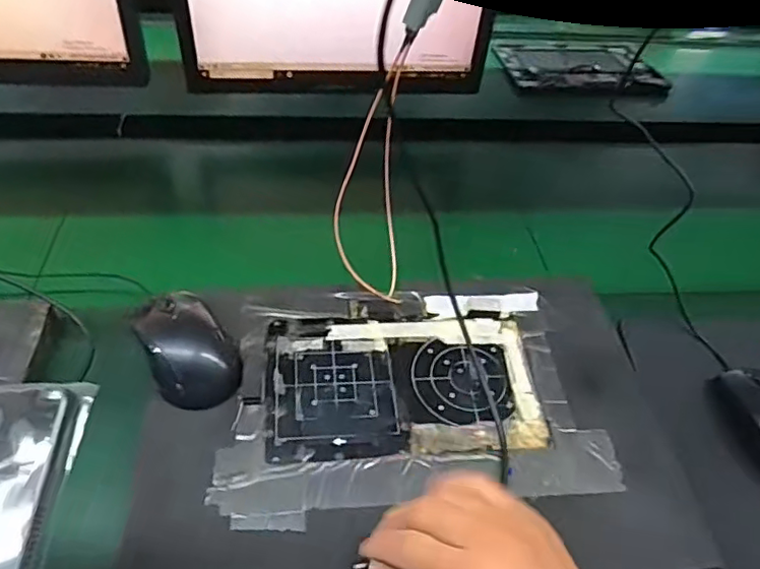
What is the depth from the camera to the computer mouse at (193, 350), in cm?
46.2
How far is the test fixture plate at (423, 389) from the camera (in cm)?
47.4
